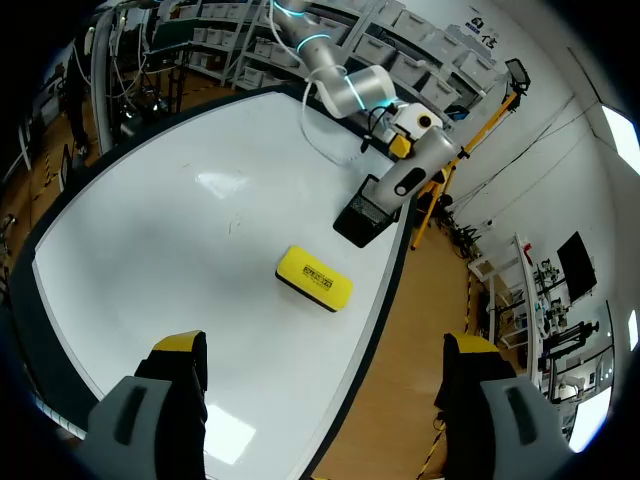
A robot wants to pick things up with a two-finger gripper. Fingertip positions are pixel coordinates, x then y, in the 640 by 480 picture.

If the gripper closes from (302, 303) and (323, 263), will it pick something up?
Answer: Yes

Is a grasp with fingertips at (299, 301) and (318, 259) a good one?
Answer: Yes

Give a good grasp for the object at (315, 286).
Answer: [[285, 297], [310, 250]]

